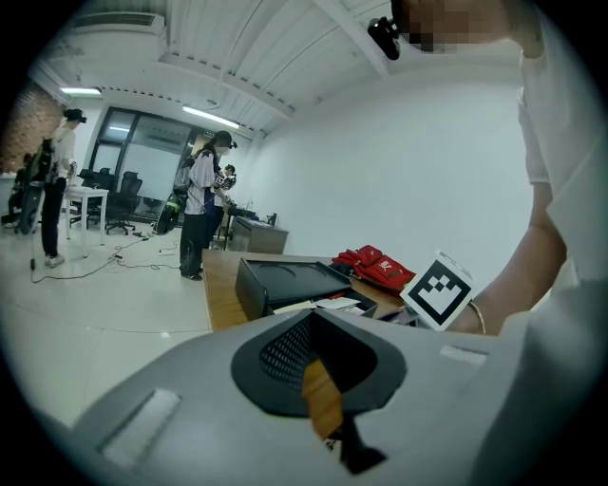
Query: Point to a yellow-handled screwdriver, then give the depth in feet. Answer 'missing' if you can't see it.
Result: missing
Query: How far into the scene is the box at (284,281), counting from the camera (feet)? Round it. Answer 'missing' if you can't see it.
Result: 1
